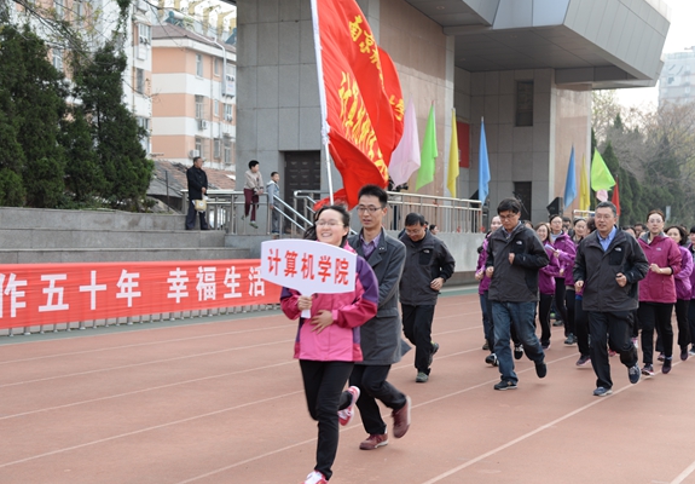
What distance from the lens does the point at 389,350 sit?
6.33 meters

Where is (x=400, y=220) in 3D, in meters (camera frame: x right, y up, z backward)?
(1.43, 0.57, -24.86)

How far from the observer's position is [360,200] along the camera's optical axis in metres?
6.41

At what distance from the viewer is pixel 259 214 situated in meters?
23.3

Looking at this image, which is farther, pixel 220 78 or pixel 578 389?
pixel 220 78

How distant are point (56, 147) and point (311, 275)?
703 inches

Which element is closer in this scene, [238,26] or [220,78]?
[238,26]

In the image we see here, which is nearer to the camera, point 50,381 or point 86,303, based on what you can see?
point 50,381

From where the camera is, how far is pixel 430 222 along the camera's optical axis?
27.0 m

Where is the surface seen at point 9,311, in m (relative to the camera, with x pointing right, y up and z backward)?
(-4.69, -0.96, -13.07)

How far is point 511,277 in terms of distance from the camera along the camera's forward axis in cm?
927

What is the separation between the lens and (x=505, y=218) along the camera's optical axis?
30.1ft

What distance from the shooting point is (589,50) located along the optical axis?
111 feet

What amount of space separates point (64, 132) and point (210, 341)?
1218 centimetres

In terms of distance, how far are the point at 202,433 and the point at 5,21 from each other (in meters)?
14.9

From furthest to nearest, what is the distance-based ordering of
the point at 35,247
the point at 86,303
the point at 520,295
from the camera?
1. the point at 35,247
2. the point at 86,303
3. the point at 520,295

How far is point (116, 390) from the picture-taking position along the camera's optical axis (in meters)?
9.31

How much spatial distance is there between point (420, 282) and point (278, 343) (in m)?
4.07

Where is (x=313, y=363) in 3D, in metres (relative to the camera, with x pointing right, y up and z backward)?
(-0.20, -0.73, -5.55)

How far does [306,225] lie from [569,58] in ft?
59.1

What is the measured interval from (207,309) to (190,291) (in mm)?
631

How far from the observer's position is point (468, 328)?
15.7m

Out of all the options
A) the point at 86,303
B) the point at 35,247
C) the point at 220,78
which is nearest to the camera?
the point at 86,303
